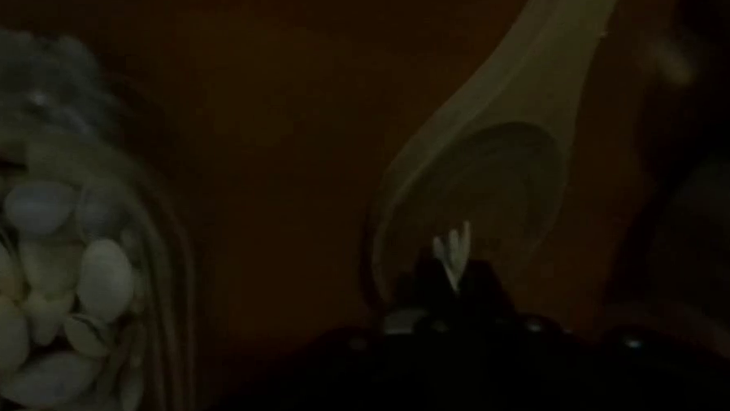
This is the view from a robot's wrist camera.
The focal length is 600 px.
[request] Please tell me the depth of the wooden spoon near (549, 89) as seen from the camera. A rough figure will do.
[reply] 0.16 m
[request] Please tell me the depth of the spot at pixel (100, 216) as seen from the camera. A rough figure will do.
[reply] 0.12 m
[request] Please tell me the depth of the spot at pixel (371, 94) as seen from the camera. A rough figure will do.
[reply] 0.15 m
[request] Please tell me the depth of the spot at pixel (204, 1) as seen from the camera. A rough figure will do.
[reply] 0.13 m
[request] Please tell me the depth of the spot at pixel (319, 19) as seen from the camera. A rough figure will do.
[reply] 0.14 m
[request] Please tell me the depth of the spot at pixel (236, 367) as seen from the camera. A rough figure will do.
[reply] 0.20 m
